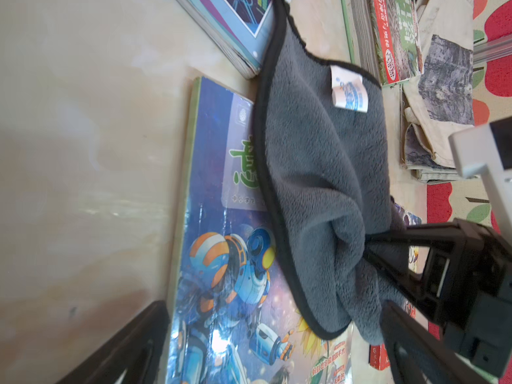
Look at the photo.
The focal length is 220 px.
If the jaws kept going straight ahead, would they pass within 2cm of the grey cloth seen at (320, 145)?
No
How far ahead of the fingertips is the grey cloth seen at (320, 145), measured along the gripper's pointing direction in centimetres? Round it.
9
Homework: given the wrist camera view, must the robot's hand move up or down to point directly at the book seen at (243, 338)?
down
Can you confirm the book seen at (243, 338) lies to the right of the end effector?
No
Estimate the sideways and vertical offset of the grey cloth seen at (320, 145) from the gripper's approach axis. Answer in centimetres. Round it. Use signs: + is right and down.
(3, -4)
